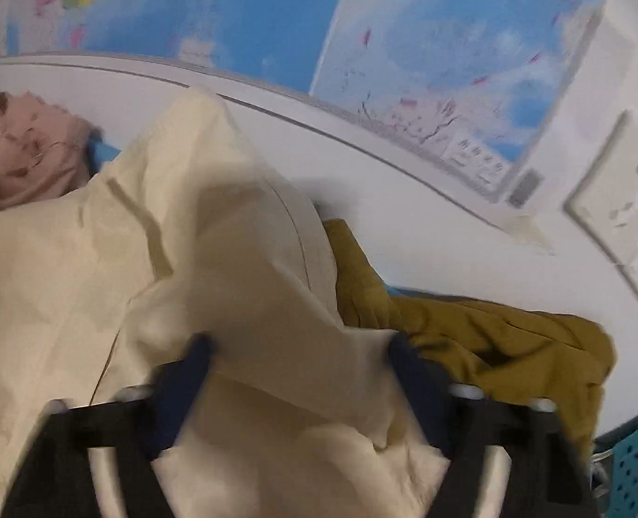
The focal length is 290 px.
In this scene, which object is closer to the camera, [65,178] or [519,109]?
[519,109]

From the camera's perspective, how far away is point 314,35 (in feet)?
0.401

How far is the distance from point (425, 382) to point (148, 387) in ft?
0.270

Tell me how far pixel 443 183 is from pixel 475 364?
125 mm

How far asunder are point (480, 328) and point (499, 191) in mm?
106

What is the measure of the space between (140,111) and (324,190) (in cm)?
17.3

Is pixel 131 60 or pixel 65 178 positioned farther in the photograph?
pixel 65 178

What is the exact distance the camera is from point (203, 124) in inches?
6.61

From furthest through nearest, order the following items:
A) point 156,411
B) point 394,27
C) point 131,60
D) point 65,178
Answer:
1. point 65,178
2. point 131,60
3. point 394,27
4. point 156,411

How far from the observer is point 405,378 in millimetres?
84

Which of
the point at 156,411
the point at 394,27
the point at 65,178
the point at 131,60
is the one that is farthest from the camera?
the point at 65,178

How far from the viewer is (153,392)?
0.210 feet

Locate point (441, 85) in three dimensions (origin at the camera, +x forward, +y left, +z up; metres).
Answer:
(0.122, -0.067, 0.091)

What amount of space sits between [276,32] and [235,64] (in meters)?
0.036

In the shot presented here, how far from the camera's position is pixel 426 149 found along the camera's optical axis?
15.2 centimetres

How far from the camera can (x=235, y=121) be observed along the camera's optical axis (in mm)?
175

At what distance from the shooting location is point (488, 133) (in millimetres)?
130

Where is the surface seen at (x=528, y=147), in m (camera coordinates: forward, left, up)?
(0.124, -0.122, 0.064)

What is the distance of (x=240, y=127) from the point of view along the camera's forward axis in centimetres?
17.8

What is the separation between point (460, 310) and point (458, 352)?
0.040 metres

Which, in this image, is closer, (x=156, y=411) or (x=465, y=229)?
(x=156, y=411)

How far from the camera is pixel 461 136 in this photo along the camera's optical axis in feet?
0.454

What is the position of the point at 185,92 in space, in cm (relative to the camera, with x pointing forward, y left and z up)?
(16.6, 9.4, 12.2)
